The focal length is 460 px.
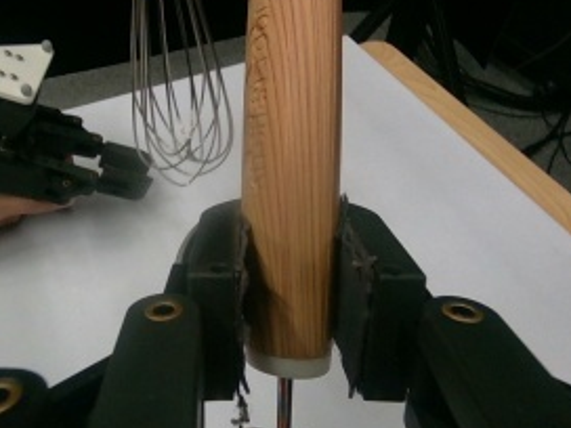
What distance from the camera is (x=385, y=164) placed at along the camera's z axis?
44.8 centimetres

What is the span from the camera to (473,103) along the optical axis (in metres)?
1.55

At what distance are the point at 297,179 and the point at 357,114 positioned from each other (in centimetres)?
41.7

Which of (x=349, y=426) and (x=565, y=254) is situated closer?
(x=349, y=426)

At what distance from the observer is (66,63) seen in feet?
4.18

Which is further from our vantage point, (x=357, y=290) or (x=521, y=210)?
(x=521, y=210)

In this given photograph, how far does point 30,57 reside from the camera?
0.28 meters

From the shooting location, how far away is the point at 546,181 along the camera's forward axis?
47.6cm

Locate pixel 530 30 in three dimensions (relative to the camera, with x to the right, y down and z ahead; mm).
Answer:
(739, -560, 1470)

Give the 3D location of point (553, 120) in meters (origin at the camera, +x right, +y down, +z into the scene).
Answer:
(0.836, -0.294, 1.523)

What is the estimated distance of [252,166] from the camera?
96mm

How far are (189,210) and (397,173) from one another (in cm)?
19.8

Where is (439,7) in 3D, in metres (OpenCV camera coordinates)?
(0.445, -0.603, 1.382)

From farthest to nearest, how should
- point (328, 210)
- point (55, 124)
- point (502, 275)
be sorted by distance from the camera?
point (502, 275)
point (55, 124)
point (328, 210)

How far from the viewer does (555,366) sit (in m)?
0.34

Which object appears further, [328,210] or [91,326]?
[91,326]

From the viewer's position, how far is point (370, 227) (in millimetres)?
95

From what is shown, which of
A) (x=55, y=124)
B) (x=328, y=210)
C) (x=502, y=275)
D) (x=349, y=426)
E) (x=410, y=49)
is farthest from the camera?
(x=410, y=49)

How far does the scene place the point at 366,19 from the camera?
1.44 metres

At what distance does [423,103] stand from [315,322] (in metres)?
0.46

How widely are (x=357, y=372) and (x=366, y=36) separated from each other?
59.51 inches

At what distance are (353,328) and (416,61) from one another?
1.66 m

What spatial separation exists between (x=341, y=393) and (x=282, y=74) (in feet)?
0.87
